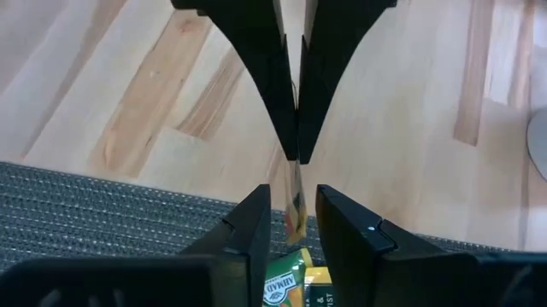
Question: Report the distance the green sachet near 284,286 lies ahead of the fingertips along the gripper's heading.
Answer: 5.4 centimetres.

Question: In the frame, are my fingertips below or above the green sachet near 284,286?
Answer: Above.

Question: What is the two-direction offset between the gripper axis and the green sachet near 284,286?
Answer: Left by 0.2 centimetres, then down by 10.2 centimetres.

